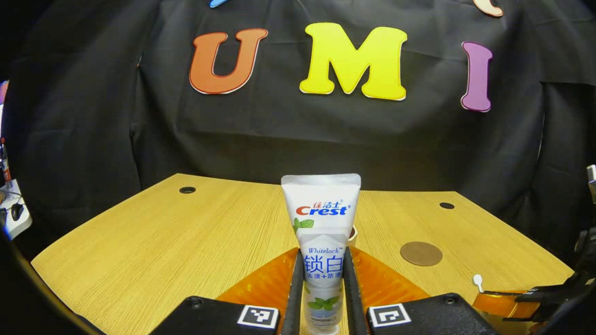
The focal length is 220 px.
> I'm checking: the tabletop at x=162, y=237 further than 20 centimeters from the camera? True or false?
true
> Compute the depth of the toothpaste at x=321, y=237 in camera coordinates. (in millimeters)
125 millimeters
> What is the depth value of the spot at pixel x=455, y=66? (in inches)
20.6 inches
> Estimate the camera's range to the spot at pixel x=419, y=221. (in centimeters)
45.6 centimeters
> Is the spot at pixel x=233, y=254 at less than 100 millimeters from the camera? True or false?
false
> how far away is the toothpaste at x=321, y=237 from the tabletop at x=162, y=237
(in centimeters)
38.3 centimeters
